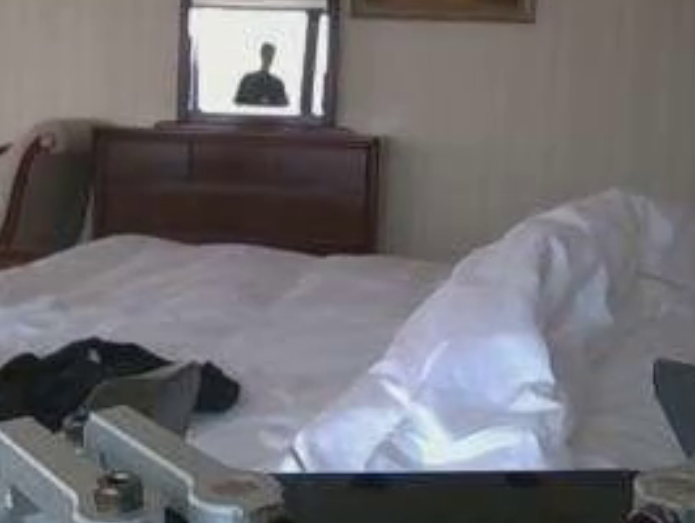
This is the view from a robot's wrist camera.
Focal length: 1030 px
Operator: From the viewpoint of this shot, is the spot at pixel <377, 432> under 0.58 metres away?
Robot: Nope.
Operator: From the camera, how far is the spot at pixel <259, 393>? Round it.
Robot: 1.4 metres.
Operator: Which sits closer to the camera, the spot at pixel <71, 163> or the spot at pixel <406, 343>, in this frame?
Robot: The spot at pixel <406, 343>.
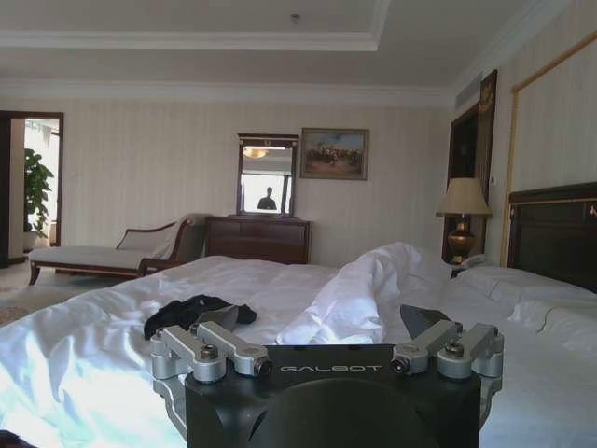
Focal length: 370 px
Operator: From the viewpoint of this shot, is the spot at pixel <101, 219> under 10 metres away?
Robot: Yep.
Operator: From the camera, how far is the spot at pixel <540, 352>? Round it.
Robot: 1.1 metres.
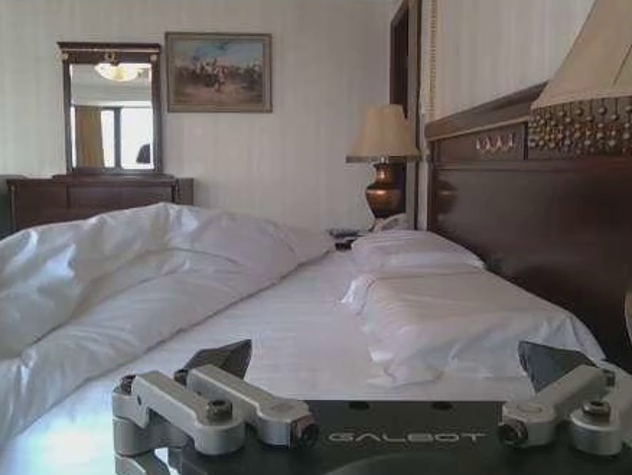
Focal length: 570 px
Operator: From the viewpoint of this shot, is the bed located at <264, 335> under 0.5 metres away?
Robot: Nope.
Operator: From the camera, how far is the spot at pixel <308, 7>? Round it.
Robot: 4.3 metres.
